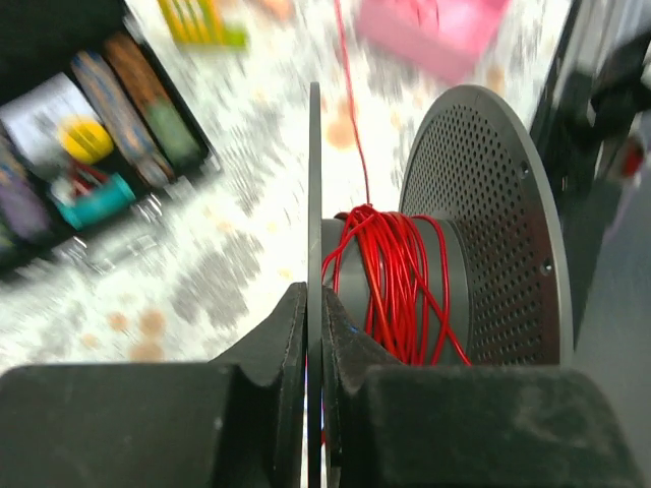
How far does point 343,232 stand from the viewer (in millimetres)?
162

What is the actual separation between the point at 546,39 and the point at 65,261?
0.735 m

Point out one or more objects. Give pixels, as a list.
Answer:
- pink tray [437, 31]

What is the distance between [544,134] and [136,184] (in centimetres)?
54.7

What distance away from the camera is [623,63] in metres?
0.435

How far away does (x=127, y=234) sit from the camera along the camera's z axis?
48.8 centimetres

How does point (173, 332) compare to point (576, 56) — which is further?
point (576, 56)

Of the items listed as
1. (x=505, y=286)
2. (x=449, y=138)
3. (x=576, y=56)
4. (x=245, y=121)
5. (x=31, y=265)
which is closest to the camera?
(x=505, y=286)

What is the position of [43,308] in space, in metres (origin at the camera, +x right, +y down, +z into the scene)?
(-0.323, 0.072, 0.464)

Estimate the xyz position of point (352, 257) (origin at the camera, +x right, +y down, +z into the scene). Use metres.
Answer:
(0.014, 0.004, 0.157)

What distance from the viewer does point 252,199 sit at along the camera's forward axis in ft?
1.669

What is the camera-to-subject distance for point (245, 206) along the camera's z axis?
0.506 meters

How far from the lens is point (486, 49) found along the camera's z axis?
22.78 inches

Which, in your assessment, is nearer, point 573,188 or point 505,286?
point 505,286

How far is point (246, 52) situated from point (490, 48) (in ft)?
1.164

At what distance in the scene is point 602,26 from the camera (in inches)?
23.68

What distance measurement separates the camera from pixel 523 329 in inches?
4.98

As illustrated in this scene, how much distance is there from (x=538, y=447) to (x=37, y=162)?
575 millimetres
